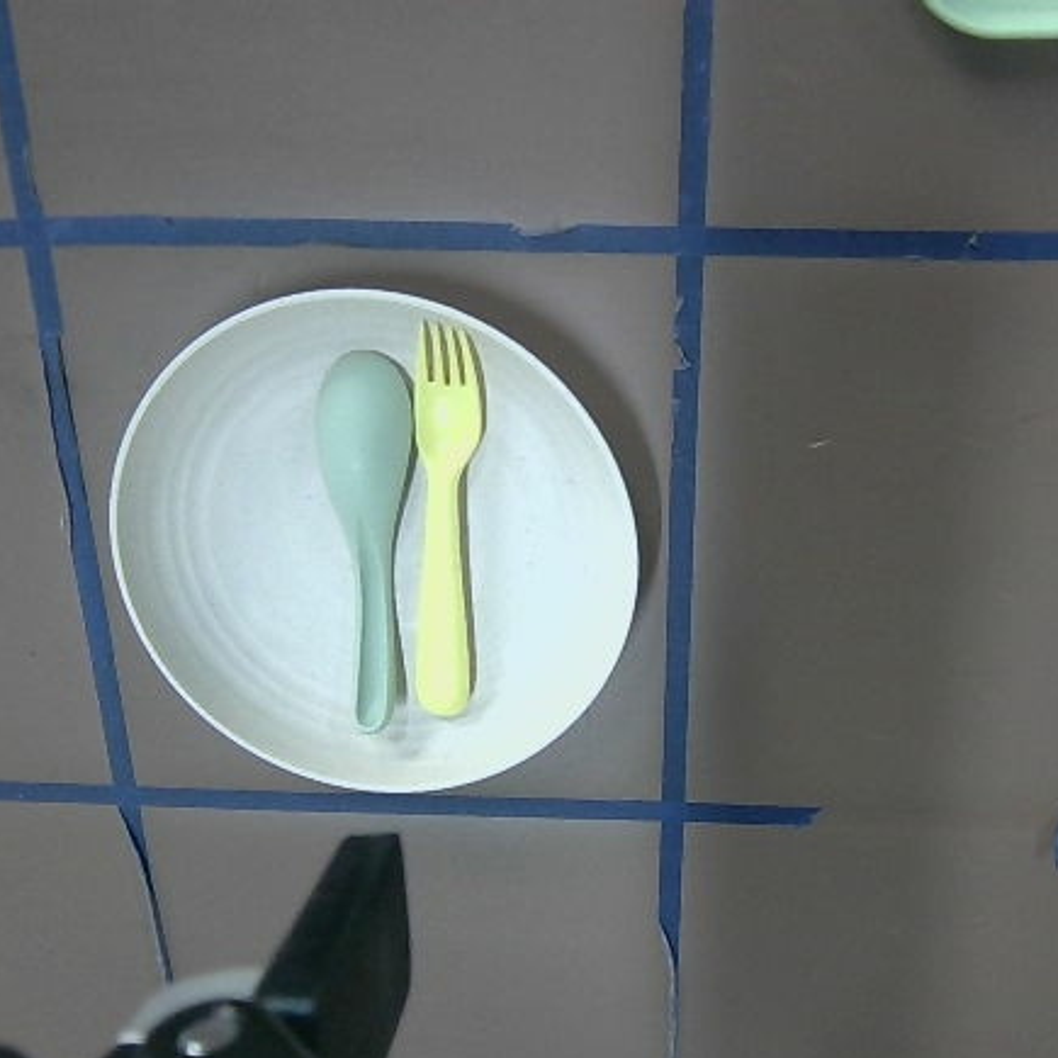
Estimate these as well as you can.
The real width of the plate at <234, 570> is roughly 7.7 inches.
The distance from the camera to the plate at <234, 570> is 17.6 inches.
